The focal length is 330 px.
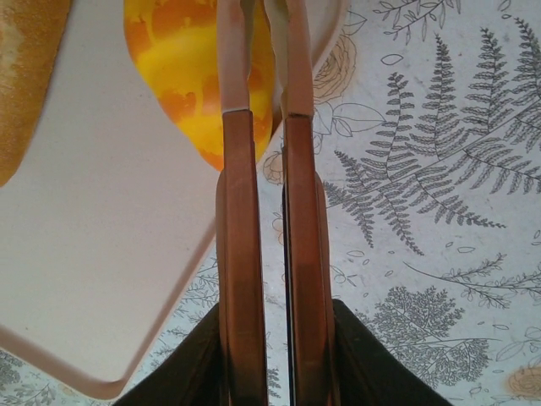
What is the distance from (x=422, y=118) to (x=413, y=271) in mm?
88

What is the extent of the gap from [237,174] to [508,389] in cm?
24.7

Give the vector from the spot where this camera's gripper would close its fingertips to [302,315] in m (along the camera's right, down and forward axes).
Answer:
(0.005, -0.007, -0.022)

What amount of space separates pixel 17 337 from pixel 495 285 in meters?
0.38

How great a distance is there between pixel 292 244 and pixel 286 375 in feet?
0.70

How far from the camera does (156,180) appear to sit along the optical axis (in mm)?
199

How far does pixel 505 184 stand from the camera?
16.2cm

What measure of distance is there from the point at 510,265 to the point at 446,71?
111 millimetres

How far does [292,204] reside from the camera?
0.255 ft

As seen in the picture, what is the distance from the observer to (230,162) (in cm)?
7.9

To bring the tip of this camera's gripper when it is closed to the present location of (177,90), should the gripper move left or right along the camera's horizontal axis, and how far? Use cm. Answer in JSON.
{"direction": "left", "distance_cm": 4.1}

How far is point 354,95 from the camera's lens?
0.521 ft

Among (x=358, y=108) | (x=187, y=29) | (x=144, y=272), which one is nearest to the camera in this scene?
(x=187, y=29)

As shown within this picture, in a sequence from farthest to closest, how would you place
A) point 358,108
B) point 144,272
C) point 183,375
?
1. point 144,272
2. point 358,108
3. point 183,375

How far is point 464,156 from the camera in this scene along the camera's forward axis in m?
0.16

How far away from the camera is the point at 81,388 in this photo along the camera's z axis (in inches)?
11.57

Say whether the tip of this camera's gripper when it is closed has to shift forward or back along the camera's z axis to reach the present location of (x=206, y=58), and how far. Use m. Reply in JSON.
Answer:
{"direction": "forward", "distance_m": 0.031}

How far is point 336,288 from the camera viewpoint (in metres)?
0.21

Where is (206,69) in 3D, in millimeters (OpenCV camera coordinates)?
(-26, -53, 129)

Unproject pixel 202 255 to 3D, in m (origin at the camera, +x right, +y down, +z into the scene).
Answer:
(-0.045, 0.032, 0.214)

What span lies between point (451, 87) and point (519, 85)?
0.090 ft

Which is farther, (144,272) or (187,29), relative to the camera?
(144,272)

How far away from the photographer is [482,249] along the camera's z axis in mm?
178

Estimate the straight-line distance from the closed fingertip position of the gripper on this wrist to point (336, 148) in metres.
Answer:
0.10

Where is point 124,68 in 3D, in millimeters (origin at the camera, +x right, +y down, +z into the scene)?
(-78, -74, 174)

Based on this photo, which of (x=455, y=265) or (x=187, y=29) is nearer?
(x=187, y=29)

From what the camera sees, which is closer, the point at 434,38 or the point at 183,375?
the point at 183,375
